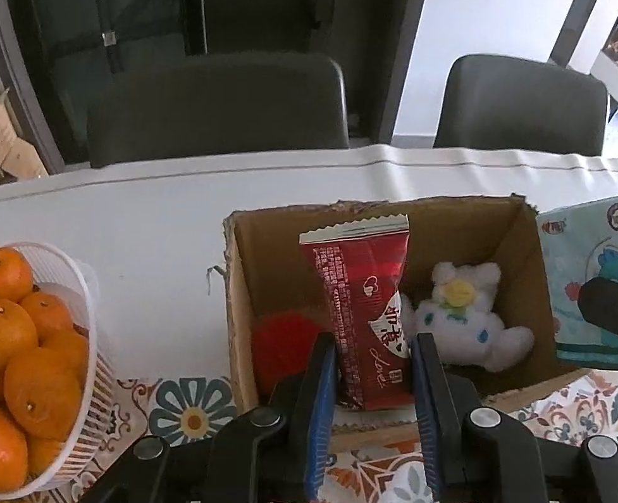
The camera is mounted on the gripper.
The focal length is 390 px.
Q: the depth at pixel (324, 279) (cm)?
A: around 11.3 centimetres
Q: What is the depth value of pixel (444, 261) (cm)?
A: around 33.2 centimetres
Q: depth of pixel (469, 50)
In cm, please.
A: around 121.5 centimetres
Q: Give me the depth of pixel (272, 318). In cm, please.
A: around 29.6 centimetres
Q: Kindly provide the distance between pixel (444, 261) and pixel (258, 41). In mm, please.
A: around 2241 millimetres
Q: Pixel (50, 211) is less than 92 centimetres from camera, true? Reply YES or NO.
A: YES
